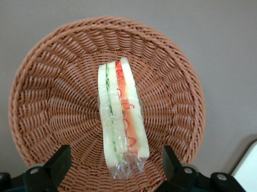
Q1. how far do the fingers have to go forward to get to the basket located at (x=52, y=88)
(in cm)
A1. 11.7cm.

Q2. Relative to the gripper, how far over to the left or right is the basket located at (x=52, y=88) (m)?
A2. Left by 0.122m.

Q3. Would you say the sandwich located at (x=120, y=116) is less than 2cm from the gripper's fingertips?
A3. No.

